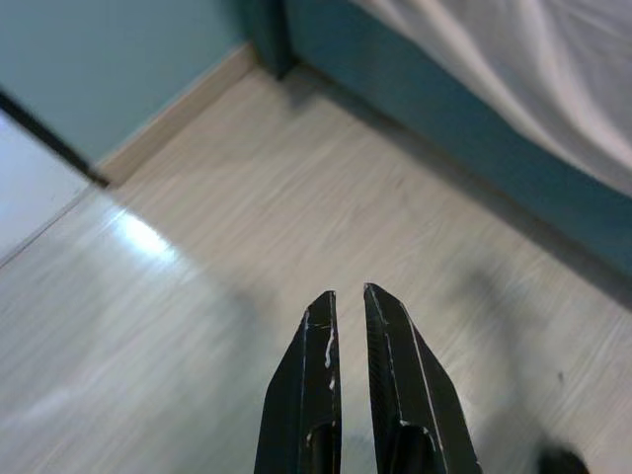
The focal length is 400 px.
> is there a pale wood floor here
(Y/N)
Y
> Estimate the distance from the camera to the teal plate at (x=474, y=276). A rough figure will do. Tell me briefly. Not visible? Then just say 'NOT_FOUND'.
NOT_FOUND
> ok so the spot at pixel (x=598, y=361) and the spot at pixel (x=273, y=46), which one is further away from the camera in this shot
Answer in a sentence.
Of the spot at pixel (x=598, y=361) and the spot at pixel (x=273, y=46), the one with the larger depth is the spot at pixel (x=273, y=46).
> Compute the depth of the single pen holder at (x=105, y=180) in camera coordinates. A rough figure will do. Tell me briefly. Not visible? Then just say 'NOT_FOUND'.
NOT_FOUND
